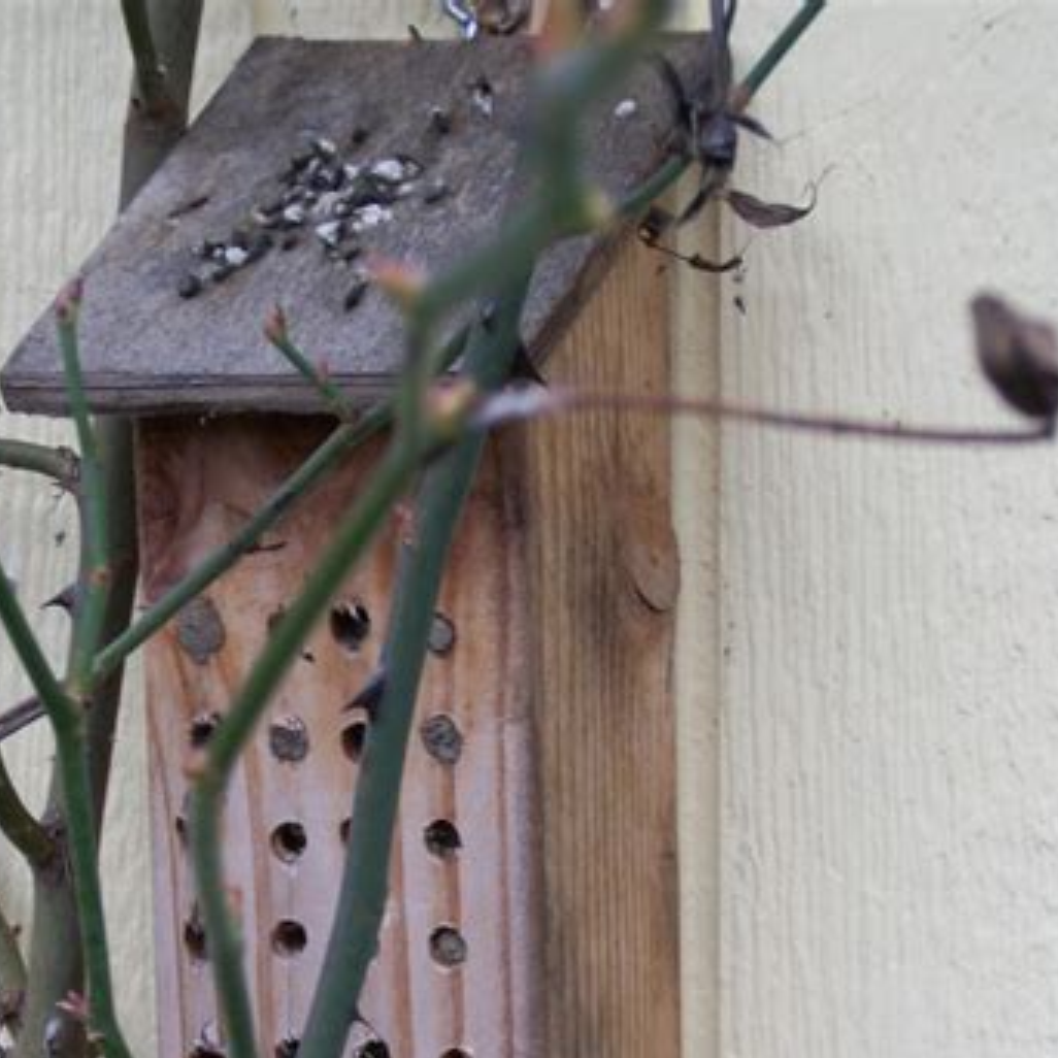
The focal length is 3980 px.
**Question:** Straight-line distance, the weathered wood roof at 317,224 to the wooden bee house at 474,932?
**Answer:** 0.149 metres

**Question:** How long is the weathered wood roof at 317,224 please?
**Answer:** 0.160 metres

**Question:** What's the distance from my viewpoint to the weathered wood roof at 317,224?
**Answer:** 0.817 metres

